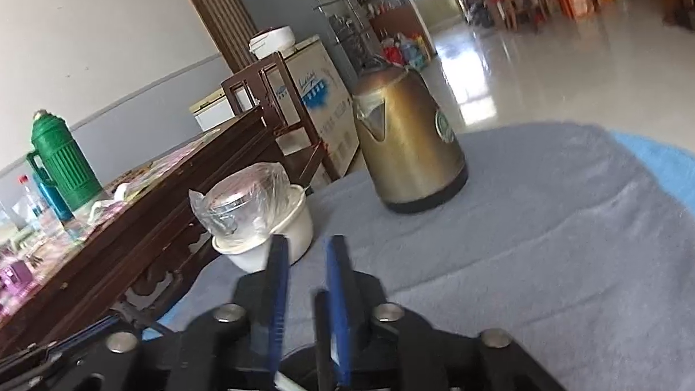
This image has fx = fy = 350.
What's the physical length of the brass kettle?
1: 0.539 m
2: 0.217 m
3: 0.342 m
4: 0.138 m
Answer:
2
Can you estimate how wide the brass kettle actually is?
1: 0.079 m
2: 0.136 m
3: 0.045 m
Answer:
2
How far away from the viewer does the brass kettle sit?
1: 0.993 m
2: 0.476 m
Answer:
2
